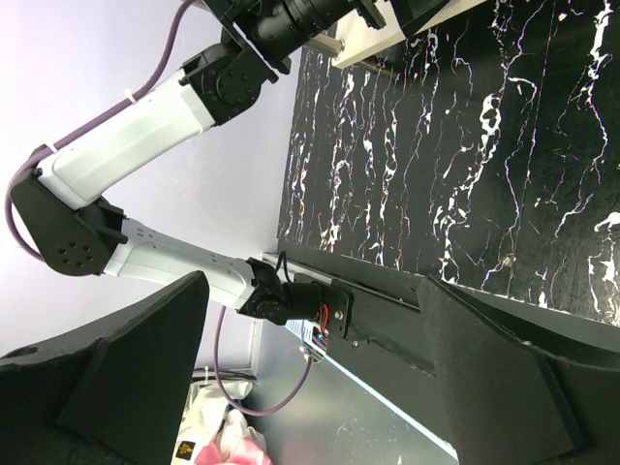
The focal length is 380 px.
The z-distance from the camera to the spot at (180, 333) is 12.2 centimetres.
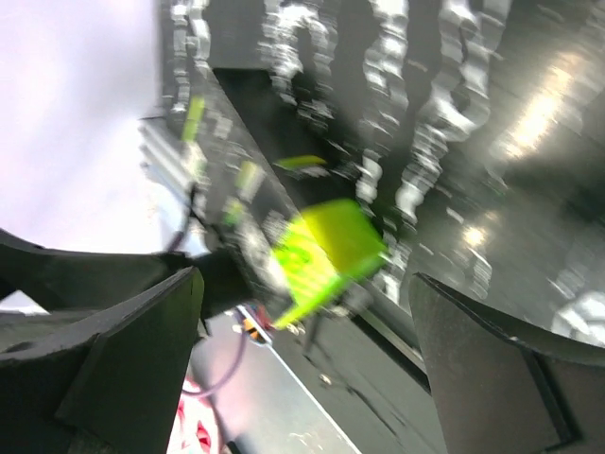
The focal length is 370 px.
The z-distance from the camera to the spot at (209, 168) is 30.3 centimetres.
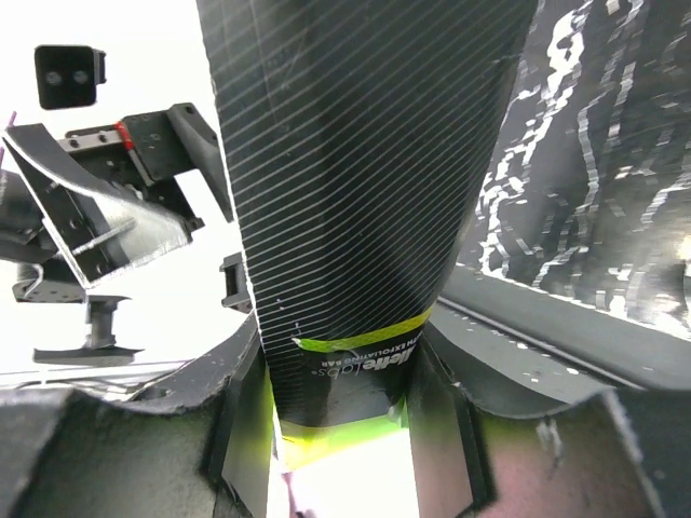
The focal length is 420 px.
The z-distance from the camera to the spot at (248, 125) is 6.0 centimetres.
